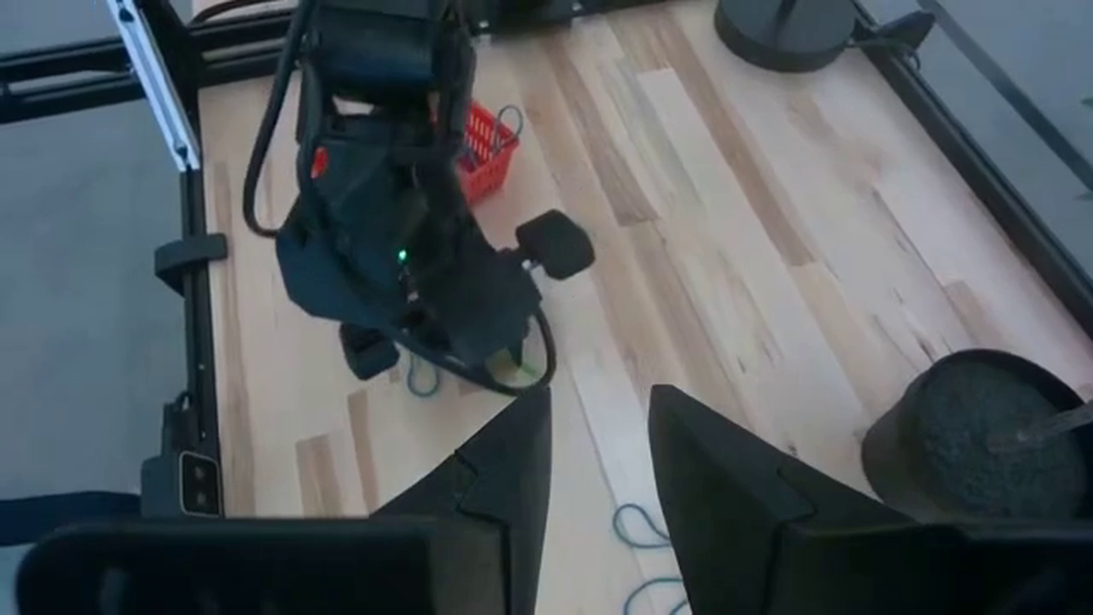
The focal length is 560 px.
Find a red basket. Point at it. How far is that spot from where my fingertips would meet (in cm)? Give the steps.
Where the fingertips would meet: at (603, 406), depth: about 10.9 cm
Red basket: at (484, 171), depth: about 48.4 cm
Forward = object depth - fingertip depth = 48.4 - 10.9 = 37.5 cm
Right of the fingertips: about -6.8 cm
Down from the fingertips: about -14.1 cm
Straight-line distance = sqrt(forward^2 + right^2 + down^2) = sqrt(37.5^2 + (-6.8)^2 + (-14.1)^2) = 40.6 cm
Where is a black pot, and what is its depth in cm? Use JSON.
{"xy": [900, 472], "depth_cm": 37.7}
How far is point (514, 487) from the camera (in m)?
0.065
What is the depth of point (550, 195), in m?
0.532
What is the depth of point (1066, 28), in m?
2.036
